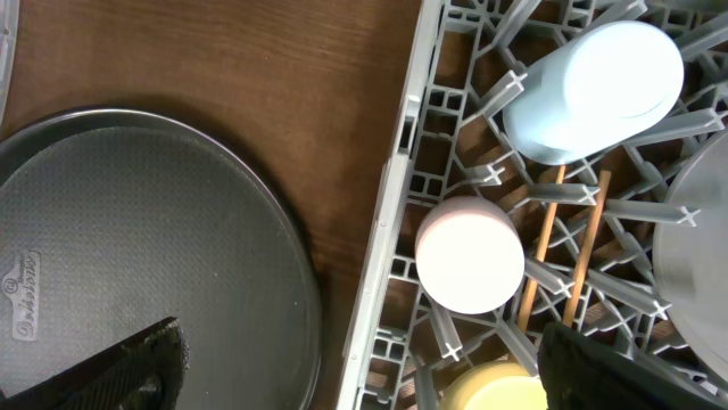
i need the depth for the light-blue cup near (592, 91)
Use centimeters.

18.7cm

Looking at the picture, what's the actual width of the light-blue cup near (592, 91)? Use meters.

0.061m

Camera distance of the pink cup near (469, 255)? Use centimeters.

19.9cm

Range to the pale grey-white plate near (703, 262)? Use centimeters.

22.5cm

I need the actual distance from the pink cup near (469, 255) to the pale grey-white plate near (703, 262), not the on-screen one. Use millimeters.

155mm

